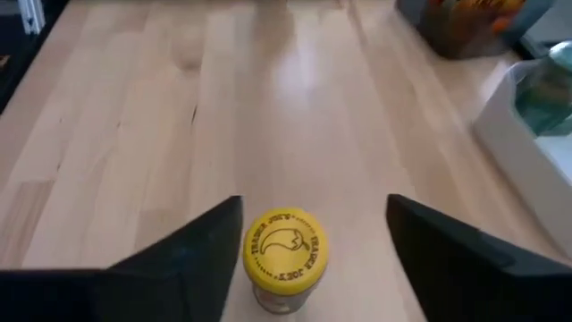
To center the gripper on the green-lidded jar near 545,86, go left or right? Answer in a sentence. The answer is right.
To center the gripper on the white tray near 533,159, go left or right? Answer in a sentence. The answer is right.
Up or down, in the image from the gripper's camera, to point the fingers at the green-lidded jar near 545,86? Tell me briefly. Up, in its own frame.
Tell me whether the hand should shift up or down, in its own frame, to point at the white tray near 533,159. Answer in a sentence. Move down.
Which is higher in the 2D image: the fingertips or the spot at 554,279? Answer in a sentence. The fingertips are higher in the 2D image.
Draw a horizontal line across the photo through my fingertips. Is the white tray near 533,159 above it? Yes.
